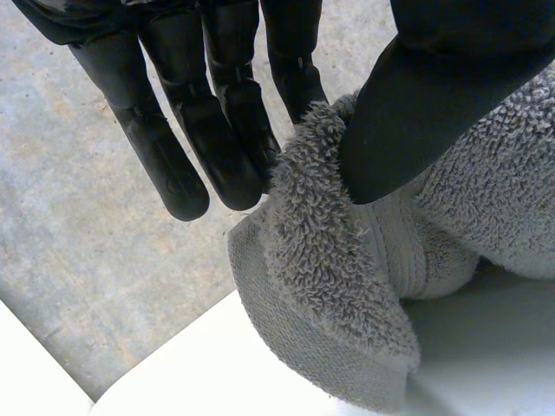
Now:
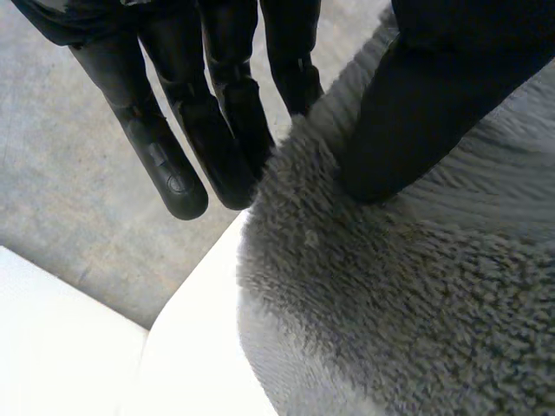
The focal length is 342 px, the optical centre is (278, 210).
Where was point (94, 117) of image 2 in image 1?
[114, 200]
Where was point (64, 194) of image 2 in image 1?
[64, 256]
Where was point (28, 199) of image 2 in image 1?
[31, 254]
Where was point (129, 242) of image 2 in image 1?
[106, 311]
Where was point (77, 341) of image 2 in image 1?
[26, 401]
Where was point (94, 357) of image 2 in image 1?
out of view
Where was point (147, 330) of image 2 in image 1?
[94, 402]
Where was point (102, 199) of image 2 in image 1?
[96, 268]
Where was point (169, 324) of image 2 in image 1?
[118, 401]
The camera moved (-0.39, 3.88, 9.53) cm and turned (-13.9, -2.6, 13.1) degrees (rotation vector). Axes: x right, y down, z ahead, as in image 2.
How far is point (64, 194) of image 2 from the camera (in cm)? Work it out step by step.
In image 1: (64, 256)
Lens distortion: small
Corrected for the turn = (64, 256) rotated by (13.9, 2.6, -13.1) degrees = (95, 217)
Disparity in x = 95 - 64 = 31 px
Pixels from centre = 95 - 278 = -183 px
Depth = (focal length * move right - pixels from centre * move ahead) / disparity = (342 * (-0.39) - (-183) * 9.53) / 31 = (-133.38 - (-1743.99)) / 31 = 1610.61 / 31 = 52.0 cm
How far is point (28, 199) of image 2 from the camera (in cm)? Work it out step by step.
In image 1: (31, 254)
Lens distortion: small
Corrected for the turn = (31, 254) rotated by (13.9, 2.6, -13.1) degrees = (65, 222)
Disparity in x = 65 - 28 = 37 px
Pixels from centre = 65 - 278 = -213 px
Depth = (focal length * move right - pixels from centre * move ahead) / disparity = (342 * (-0.39) - (-213) * 9.53) / 37 = (-133.38 - (-2029.89)) / 37 = 1896.51 / 37 = 51.3 cm
